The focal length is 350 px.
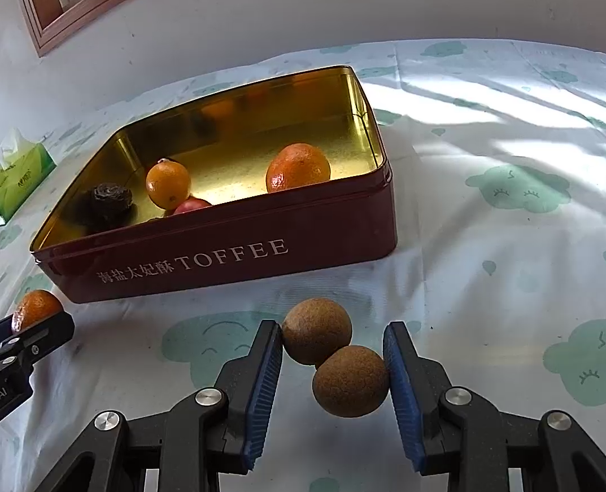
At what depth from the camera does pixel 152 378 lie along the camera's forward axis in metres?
0.154

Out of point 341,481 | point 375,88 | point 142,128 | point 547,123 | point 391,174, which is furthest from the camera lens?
point 375,88

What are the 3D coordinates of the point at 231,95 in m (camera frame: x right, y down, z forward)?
(-0.065, -0.133, 0.286)

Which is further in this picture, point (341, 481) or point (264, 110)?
point (264, 110)

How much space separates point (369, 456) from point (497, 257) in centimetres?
11.2

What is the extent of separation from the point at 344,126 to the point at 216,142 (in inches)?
4.84

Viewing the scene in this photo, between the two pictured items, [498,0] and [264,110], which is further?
[498,0]

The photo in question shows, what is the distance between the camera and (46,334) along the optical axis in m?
0.151

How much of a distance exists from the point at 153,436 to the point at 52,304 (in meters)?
0.157

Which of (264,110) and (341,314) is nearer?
(341,314)

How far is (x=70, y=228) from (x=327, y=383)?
0.777 ft

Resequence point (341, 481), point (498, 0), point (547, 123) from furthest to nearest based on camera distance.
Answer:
point (498, 0) > point (547, 123) > point (341, 481)

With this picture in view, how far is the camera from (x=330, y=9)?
528 millimetres

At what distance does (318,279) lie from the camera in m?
0.174

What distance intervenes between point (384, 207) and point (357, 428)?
96 millimetres

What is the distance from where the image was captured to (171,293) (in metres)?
0.193

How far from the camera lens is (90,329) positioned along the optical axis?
18.8 cm

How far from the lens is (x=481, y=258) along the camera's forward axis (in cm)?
15.7

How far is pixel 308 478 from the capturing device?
0.108m

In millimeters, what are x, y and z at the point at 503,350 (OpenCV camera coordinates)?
(82, 44, 122)

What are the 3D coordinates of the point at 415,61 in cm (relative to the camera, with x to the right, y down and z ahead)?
(13.9, -23.6, 38.0)

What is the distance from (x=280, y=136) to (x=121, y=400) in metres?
0.240

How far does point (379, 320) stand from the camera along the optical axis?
14.9cm
